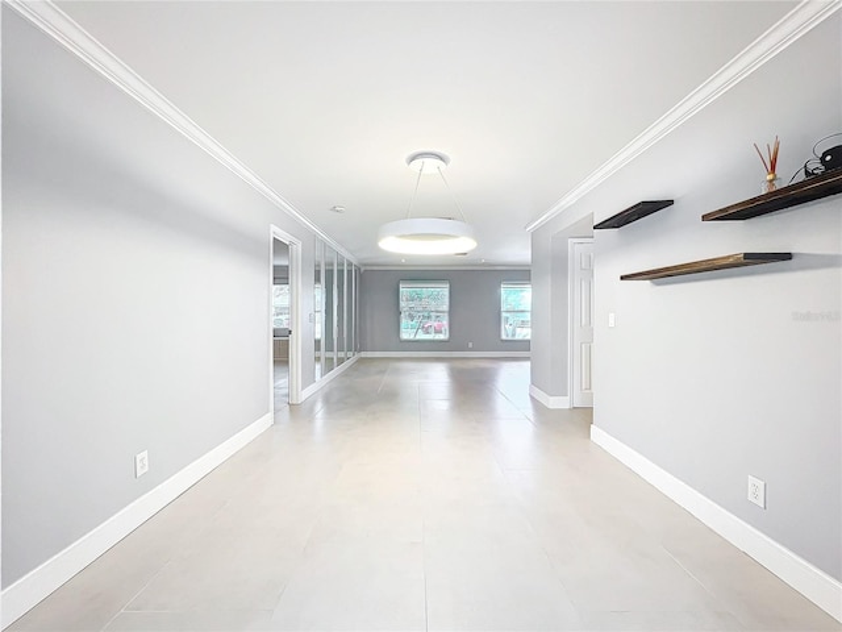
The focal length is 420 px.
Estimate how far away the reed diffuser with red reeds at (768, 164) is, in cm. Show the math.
Endpoints: (755, 142), (768, 192)
True size ~ 22.5 cm
Size in the image = sqrt((768 - 755)**2 + (192 - 142)**2) = 52 px
Distance from the camera = focal length * true size / size in the image = 420 * 22.5 / 52 = 181.7 cm
